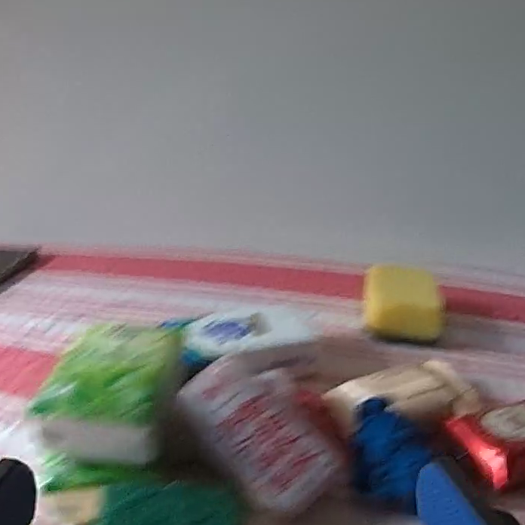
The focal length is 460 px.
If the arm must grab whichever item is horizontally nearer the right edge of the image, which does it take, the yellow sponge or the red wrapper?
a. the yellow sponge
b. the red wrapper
b

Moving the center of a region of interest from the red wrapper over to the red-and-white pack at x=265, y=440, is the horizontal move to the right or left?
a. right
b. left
b

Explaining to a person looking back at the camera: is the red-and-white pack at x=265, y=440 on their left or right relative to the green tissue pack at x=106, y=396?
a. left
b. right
a

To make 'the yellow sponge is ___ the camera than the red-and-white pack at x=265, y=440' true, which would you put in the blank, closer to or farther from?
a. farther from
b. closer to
a

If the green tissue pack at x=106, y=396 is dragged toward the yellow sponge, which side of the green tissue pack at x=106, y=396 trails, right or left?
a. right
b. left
b

